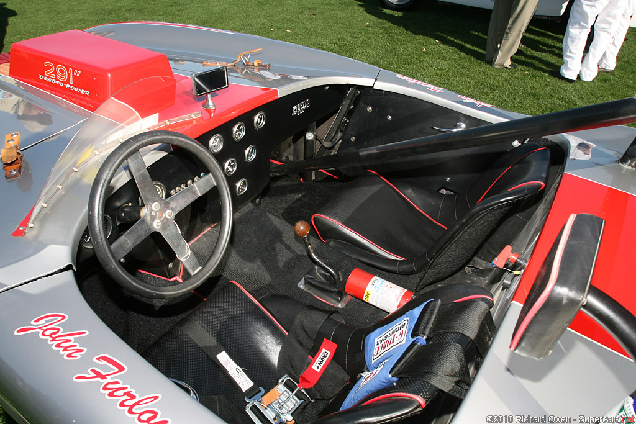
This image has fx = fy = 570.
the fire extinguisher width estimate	0.08 metres
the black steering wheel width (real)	0.36 metres
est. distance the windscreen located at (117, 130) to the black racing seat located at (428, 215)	0.97 metres
